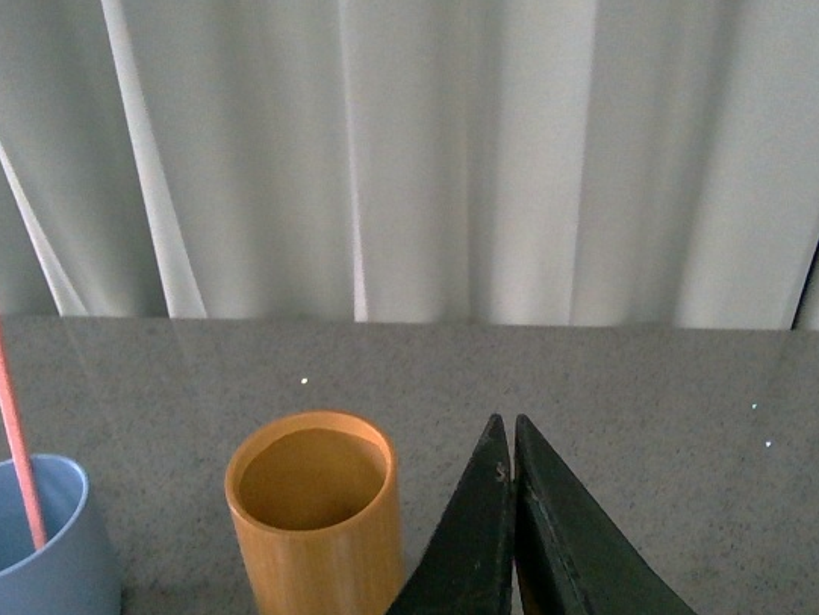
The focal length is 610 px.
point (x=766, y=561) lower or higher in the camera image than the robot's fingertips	lower
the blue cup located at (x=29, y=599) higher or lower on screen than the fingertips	lower
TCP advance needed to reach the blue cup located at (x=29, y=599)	10cm
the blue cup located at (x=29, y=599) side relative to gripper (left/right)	left
